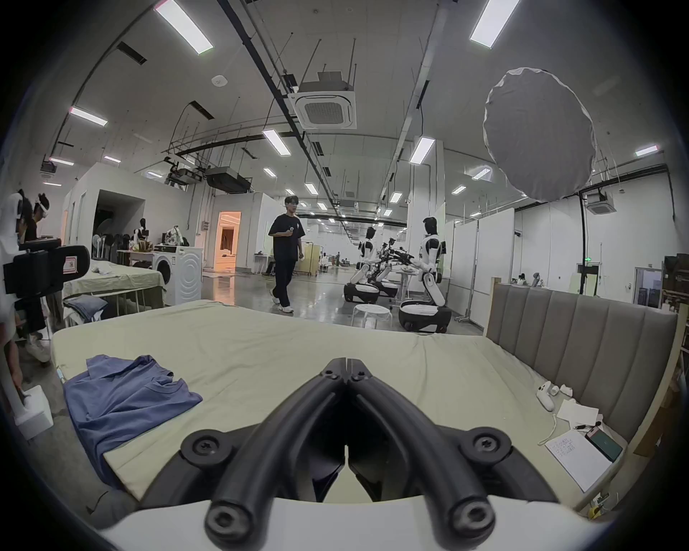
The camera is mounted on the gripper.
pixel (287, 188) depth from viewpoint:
27.9 ft
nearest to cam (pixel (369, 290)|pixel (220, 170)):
pixel (369, 290)
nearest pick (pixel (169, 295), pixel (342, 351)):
pixel (342, 351)
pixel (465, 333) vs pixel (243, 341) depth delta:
5.8 ft
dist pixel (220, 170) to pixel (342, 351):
23.7 ft
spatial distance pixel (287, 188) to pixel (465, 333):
28.8 ft
